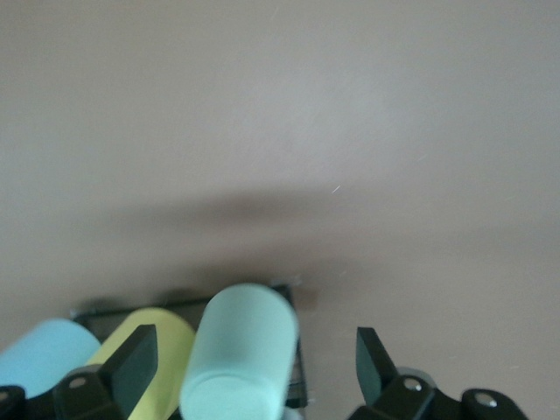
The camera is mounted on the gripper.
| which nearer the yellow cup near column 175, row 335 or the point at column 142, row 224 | The yellow cup near column 175, row 335. |
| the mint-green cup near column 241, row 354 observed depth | 19.0cm. |
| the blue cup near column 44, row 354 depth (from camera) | 23.2cm. |
